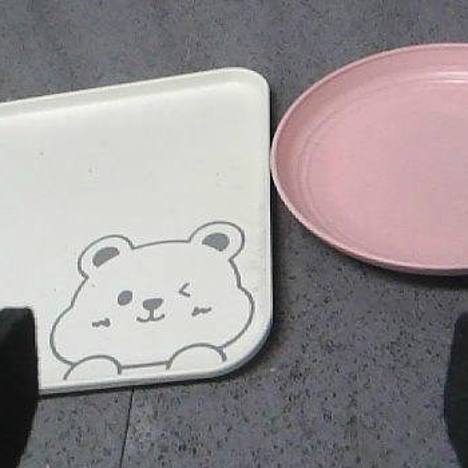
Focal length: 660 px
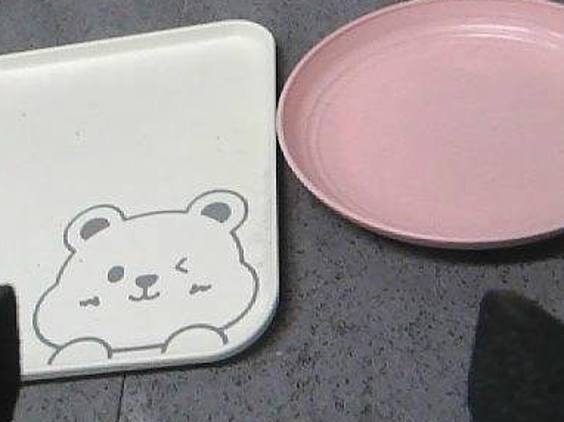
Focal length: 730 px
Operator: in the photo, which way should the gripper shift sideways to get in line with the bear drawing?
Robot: Left
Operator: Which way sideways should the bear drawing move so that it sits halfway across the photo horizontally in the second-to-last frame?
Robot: Right
